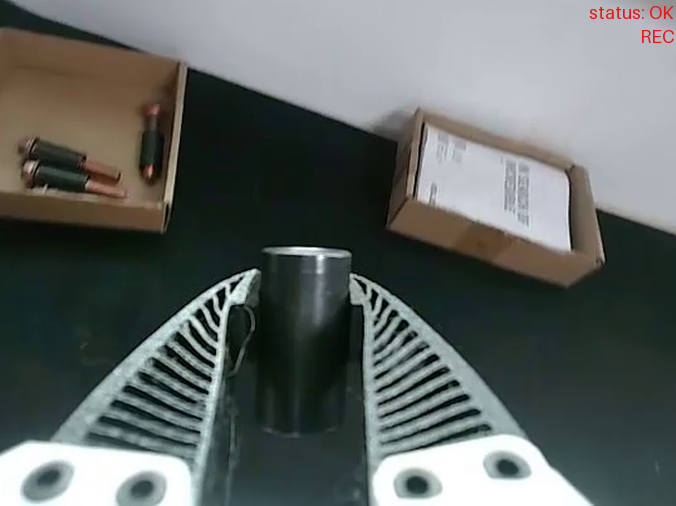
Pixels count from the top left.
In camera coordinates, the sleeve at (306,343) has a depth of 4.7 in.
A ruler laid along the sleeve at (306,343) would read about 1.5 in.
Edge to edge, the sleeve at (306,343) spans 0.8 in.
